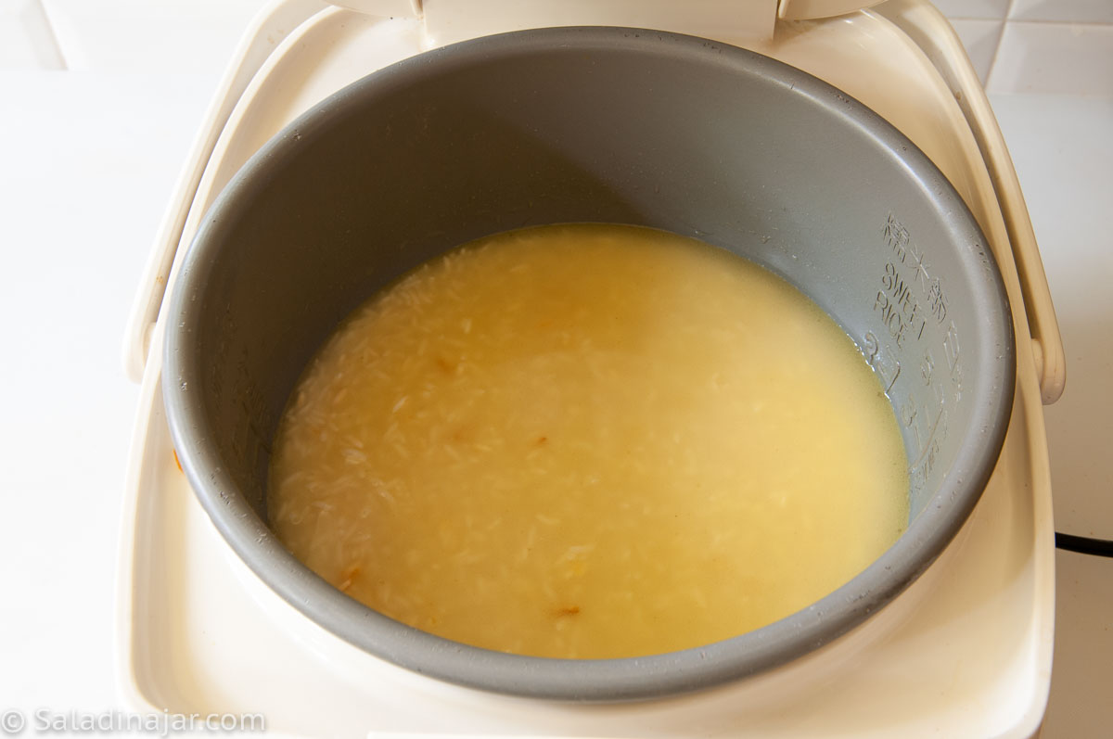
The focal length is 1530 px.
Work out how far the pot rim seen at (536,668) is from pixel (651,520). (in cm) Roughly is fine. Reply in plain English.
My estimate is 11 cm.

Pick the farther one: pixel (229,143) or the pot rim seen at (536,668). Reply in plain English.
Looks like pixel (229,143).

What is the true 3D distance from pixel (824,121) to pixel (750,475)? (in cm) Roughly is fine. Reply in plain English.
Roughly 11 cm in a straight line.

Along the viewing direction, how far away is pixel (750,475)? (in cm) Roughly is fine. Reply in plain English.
About 48 cm from the camera.

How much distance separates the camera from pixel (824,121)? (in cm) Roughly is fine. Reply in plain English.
Looks like 47 cm.

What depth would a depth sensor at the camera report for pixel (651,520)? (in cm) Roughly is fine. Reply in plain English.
Somewhere near 47 cm.

